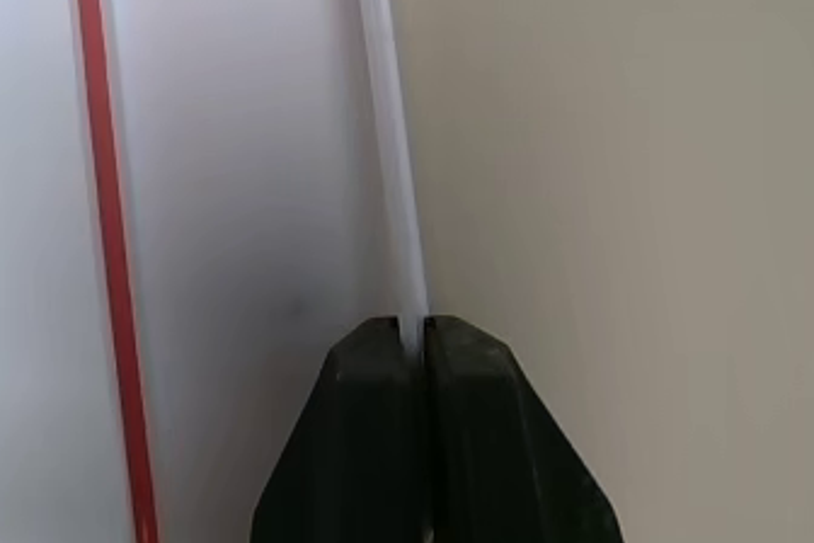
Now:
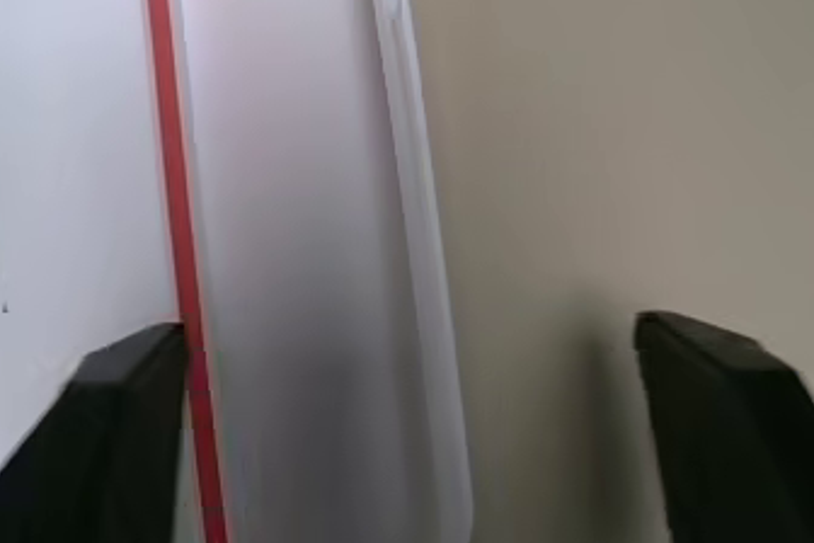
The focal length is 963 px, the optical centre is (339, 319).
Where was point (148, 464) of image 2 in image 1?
on the gripper
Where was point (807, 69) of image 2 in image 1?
out of view
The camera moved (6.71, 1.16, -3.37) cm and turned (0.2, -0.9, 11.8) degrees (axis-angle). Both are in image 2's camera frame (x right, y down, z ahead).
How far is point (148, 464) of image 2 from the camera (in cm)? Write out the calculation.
Same point in image 1: it moves with the camera, so can't triangulate
Depth by eye ≈ 10.3 cm
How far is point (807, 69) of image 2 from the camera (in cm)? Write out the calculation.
Same point in image 1: out of view, so can't triangulate
Depth by eye ≈ 14.3 cm
